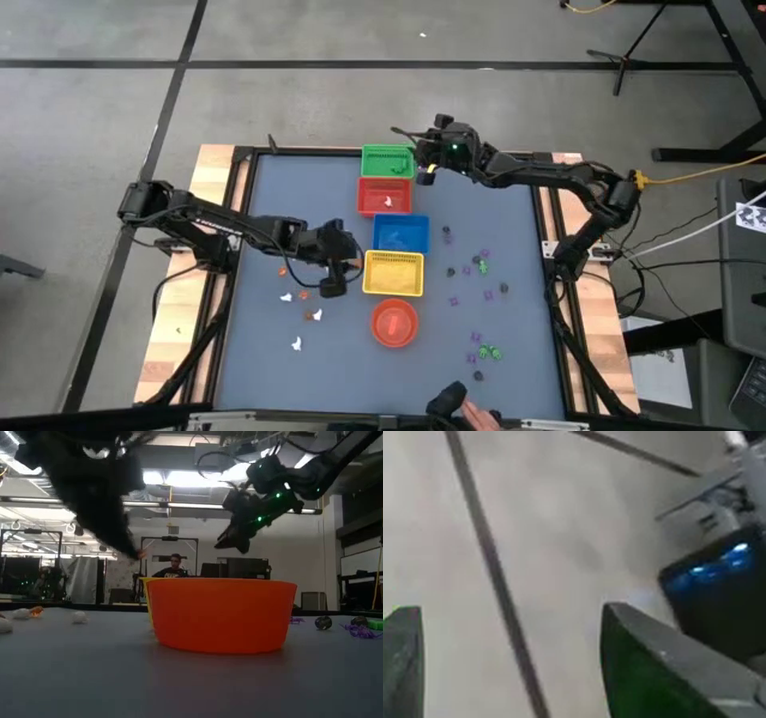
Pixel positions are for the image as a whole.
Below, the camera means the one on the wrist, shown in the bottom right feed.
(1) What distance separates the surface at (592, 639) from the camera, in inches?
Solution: Somewhere near 82.9 inches.
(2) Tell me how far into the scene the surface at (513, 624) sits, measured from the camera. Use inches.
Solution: Around 71.0 inches.
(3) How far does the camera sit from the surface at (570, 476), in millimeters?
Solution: Approximately 2559 millimeters.
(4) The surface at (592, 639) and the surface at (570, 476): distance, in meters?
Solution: Around 0.778 meters, point to point.
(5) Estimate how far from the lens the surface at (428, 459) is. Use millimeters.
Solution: The surface at (428, 459) sits about 1843 millimeters away.
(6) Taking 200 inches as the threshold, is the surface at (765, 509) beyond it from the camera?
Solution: no
